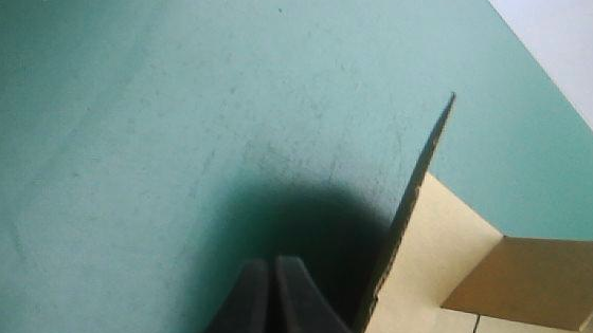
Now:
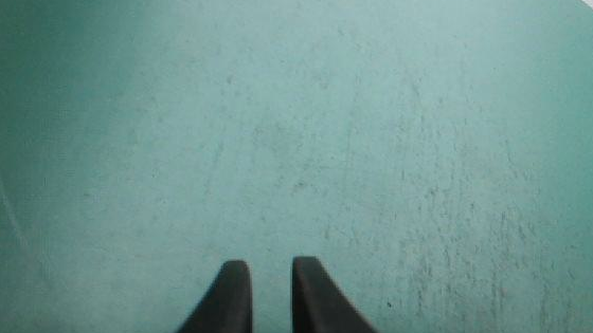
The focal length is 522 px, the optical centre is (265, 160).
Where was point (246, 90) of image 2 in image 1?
[246, 103]
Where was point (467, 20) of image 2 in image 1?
[456, 82]
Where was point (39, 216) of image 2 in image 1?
[25, 186]
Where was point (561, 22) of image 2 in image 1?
[536, 102]
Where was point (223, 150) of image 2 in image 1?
[214, 157]
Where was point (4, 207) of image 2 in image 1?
out of view
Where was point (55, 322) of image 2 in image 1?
[20, 296]
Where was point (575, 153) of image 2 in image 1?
[527, 226]
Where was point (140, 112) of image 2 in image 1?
[143, 103]
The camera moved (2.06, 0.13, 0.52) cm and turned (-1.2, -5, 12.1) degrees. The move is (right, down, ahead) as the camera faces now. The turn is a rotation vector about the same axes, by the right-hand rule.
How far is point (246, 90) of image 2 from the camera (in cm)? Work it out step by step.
Same point in image 1: (246, 103)
Lens distortion: small
Corrected for the turn = (246, 103) rotated by (1.2, 5, -12.1) degrees = (279, 92)
Disparity in x = 279 - 246 = 33 px
Pixels from centre = 279 - 265 = 14 px
Depth = (focal length * move right - pixels from centre * move ahead) / disparity = (522 * 2.06 - 14 * 0.52) / 33 = (1075.32 - 7.28) / 33 = 1068.04 / 33 = 32.4 cm
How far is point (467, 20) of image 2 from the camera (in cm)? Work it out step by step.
Same point in image 1: (456, 82)
Lens distortion: small
Corrected for the turn = (456, 82) rotated by (1.2, 5, -12.1) degrees = (487, 23)
Disparity in x = 487 - 467 = 20 px
Pixels from centre = 487 - 265 = 222 px
Depth = (focal length * move right - pixels from centre * move ahead) / disparity = (522 * 2.06 - 222 * 0.52) / 20 = (1075.32 - 115.44) / 20 = 959.88 / 20 = 48.0 cm
